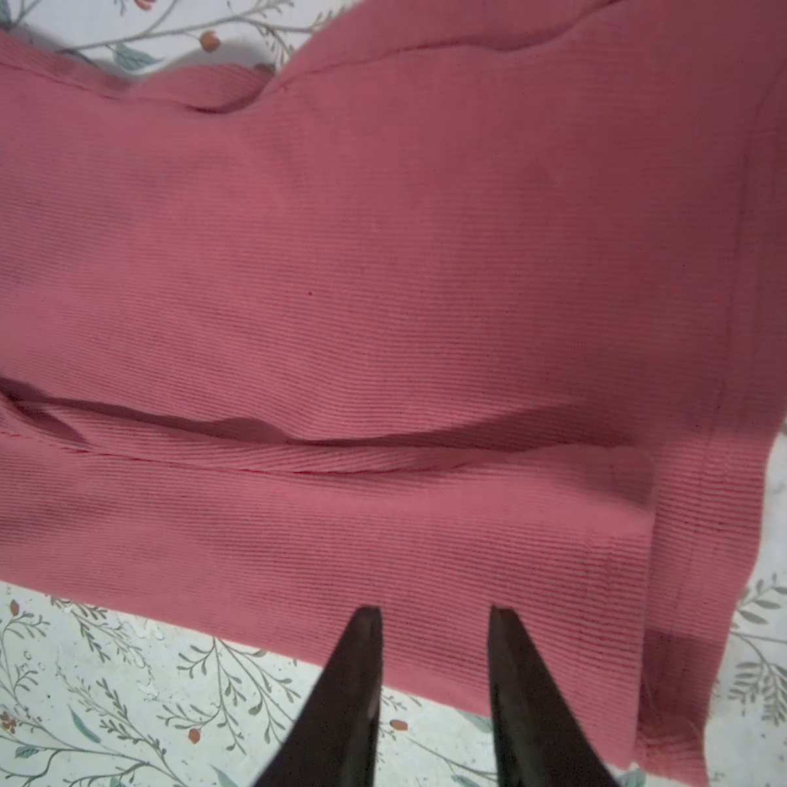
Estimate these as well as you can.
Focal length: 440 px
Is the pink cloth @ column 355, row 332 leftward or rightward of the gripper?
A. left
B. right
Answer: A. left
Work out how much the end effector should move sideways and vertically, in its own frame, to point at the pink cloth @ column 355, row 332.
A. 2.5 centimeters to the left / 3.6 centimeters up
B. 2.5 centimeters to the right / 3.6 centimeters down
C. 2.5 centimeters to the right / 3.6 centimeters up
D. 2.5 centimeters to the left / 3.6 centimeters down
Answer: A. 2.5 centimeters to the left / 3.6 centimeters up
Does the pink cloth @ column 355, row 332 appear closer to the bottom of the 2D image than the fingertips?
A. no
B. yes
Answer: A. no
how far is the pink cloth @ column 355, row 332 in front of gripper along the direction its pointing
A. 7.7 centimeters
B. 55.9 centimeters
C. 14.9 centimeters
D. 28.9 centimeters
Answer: A. 7.7 centimeters
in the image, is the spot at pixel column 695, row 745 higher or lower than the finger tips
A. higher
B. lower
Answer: B. lower
